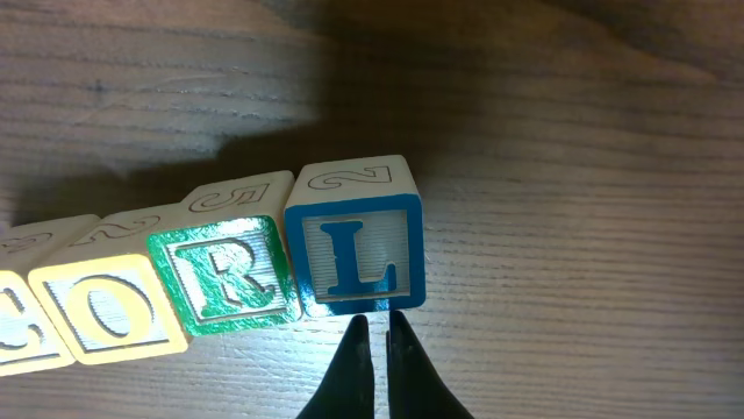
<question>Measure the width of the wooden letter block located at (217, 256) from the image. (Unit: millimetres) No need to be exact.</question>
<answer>Approximately 30 mm.</answer>
